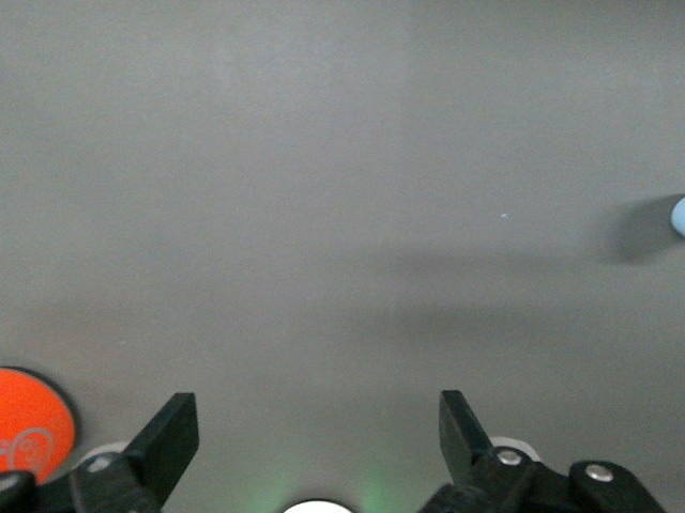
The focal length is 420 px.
- What is the depth value of the orange can located at x=33, y=423? [cm] Return JSON.
- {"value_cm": 54.8}
- What is the depth value of the spot at x=118, y=139? [cm] Return JSON.
- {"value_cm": 51.2}
- What is the depth value of the spot at x=82, y=361? [cm] Return JSON.
- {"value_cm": 59.9}
- What is the depth value of the spot at x=558, y=18? [cm] Return JSON.
- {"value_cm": 46.4}
- What is the depth value of the spot at x=12, y=148? [cm] Return JSON.
- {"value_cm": 51.8}
- What is the depth value of the spot at x=270, y=391? [cm] Return JSON.
- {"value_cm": 60.3}
- Between the spot at x=363, y=372 and the spot at x=597, y=129, what's closest to the camera? Return JSON.
- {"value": "spot at x=597, y=129"}
